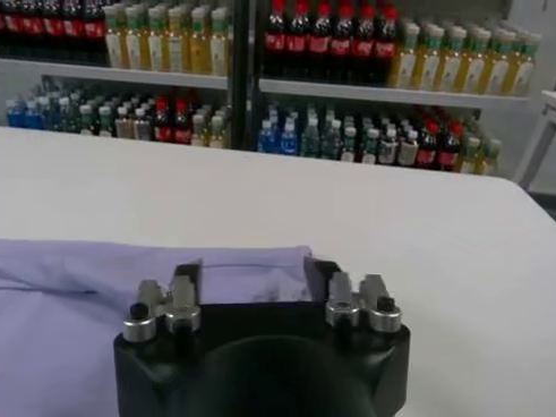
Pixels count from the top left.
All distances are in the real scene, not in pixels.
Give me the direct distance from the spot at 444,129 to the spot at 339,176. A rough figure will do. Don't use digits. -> one thousand eighteen millimetres
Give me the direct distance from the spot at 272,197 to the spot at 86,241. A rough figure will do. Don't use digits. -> two hundred eight millimetres
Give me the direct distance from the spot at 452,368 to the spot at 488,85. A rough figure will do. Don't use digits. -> one thousand two hundred fifty-five millimetres
